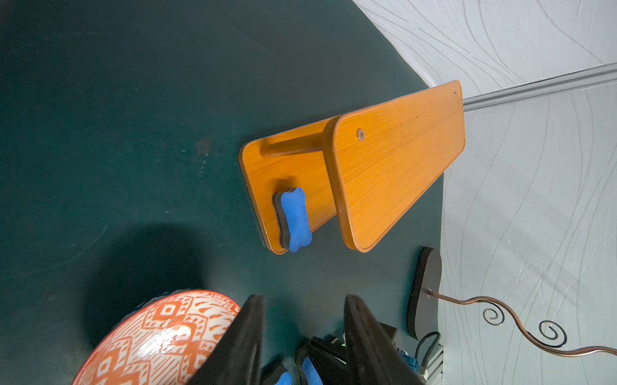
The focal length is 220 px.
Query: What is the depth value of the spot at (x=458, y=208)? Measure in centimetres. No need to be exact.
Result: Approximately 66 cm.
Query: What's the z-distance of the spot at (x=130, y=246) from the camera? Measure in centimetres. No need to be exact.
Result: Approximately 18 cm.
Query: Can you tell how far the spot at (x=111, y=312) is from the camera? Measure in centimetres. No need to be exact.
Result: Approximately 17 cm.
Query: How far are the spot at (x=128, y=192) and the spot at (x=111, y=312) from each other? Measure in centimetres. No need to be exact.
Result: Approximately 9 cm.
Query: what is distance between the spot at (x=130, y=246) and the spot at (x=458, y=208)
Measure in centimetres. No need to be exact.
Result: Approximately 78 cm.
Query: If you stretched a string from the spot at (x=49, y=161) straight to the spot at (x=394, y=102), how long would it be? Measure in centimetres. No need to be exact.
Result: Approximately 26 cm.
Query: Which is nearer in depth, the spot at (x=516, y=101) or the spot at (x=394, y=102)?
Result: The spot at (x=394, y=102).
